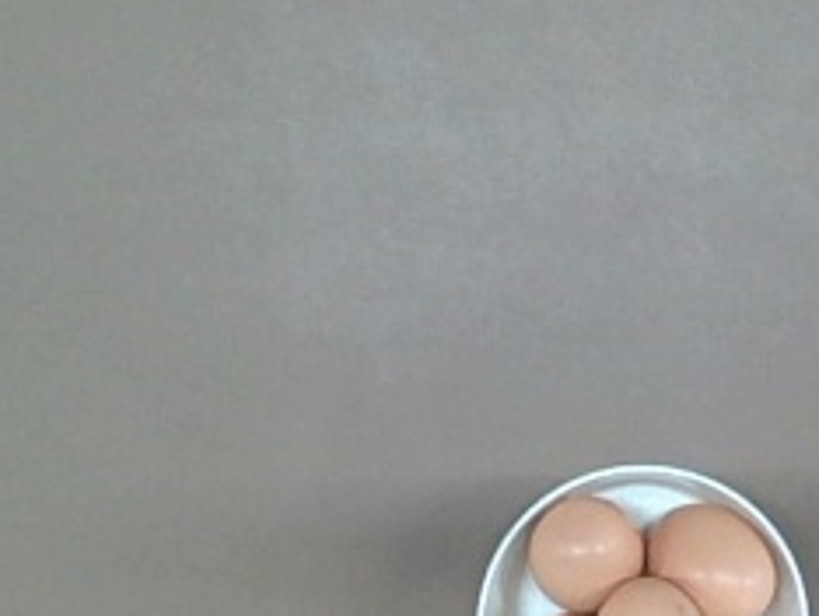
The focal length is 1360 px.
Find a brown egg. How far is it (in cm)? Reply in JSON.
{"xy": [705, 544], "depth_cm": 49.0}
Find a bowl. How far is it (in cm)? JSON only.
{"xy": [509, 610], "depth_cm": 50.8}
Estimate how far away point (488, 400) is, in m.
0.53
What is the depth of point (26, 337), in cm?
52.8
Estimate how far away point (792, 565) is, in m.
0.50
